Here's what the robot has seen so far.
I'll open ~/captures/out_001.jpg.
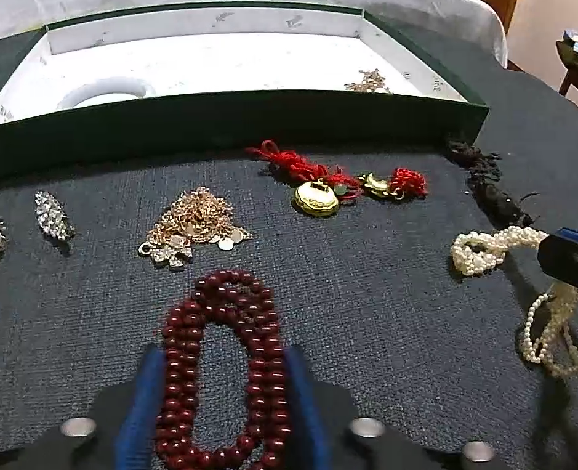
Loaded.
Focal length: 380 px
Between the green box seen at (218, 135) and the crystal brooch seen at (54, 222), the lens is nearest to the crystal brooch.
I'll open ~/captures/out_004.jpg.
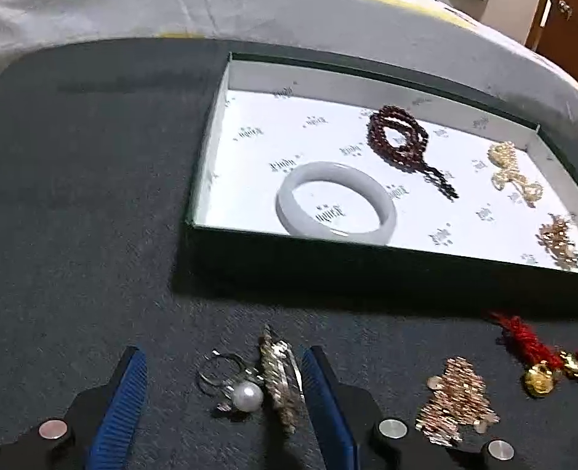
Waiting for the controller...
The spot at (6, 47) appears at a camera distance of 42.7 cm.
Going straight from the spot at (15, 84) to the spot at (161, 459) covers 40.2 cm.
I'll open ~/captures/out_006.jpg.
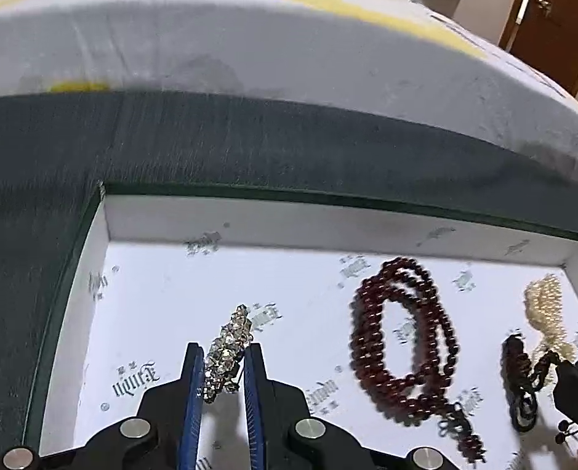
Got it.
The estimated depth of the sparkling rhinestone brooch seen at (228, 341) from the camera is 12.8 cm.
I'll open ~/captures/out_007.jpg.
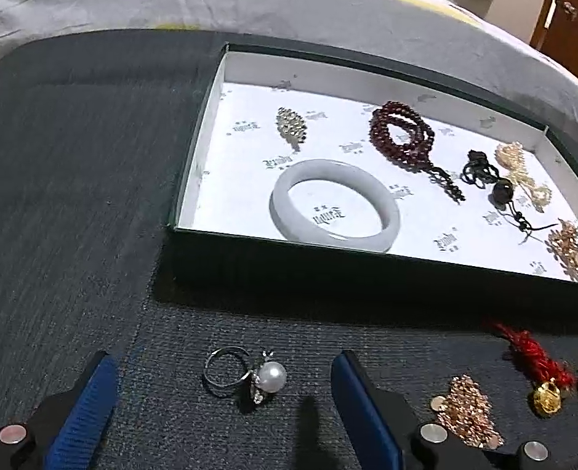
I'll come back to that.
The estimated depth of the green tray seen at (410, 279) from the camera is 14.7 cm.
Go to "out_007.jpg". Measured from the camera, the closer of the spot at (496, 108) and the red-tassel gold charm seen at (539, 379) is the red-tassel gold charm seen at (539, 379).
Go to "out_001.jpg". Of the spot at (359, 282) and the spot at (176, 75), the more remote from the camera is the spot at (176, 75).
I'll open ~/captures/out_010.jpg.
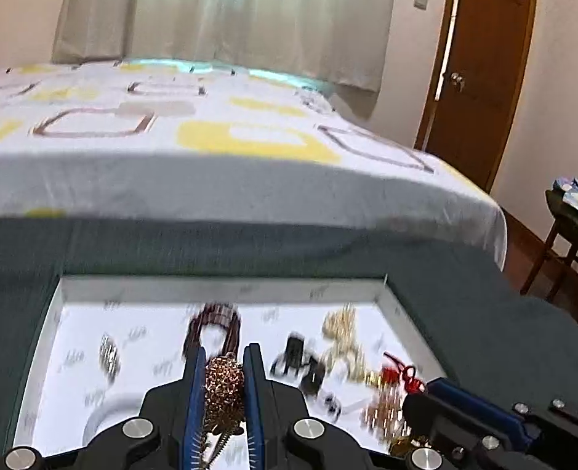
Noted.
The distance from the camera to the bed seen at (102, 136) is 55.1 cm.
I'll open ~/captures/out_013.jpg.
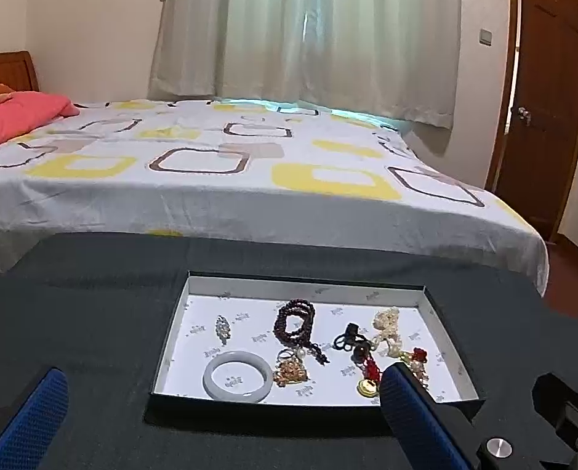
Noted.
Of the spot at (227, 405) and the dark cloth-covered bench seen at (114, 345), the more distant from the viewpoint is the dark cloth-covered bench seen at (114, 345).
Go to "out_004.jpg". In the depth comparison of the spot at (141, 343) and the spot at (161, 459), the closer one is the spot at (161, 459).
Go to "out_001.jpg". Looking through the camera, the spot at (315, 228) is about 17.3 cm away.
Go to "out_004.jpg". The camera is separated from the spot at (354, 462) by 6.6 cm.
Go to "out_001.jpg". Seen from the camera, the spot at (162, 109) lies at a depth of 17.3 cm.
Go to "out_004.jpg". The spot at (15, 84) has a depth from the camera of 30.9 cm.
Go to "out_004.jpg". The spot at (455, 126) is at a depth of 33.8 cm.
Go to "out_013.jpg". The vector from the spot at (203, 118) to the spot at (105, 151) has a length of 61.2 cm.
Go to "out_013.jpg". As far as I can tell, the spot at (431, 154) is 212.6 cm from the camera.
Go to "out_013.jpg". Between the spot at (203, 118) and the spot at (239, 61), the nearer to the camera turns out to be the spot at (203, 118).
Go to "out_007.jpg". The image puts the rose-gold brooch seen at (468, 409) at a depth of 13.5 cm.
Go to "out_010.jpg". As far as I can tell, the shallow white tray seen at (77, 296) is 30.3 cm from the camera.
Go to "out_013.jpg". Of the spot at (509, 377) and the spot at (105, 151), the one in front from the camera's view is the spot at (509, 377).
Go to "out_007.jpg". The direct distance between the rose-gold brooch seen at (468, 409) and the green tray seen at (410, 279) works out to 6.2 cm.
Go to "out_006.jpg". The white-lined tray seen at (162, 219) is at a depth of 16.7 cm.
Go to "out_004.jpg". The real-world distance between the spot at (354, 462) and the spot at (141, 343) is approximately 10.6 cm.
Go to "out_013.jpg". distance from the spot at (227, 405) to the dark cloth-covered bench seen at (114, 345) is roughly 16.7 cm
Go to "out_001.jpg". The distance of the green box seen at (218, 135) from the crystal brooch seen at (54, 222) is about 9.5 cm.
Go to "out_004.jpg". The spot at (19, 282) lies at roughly 14.8 cm from the camera.
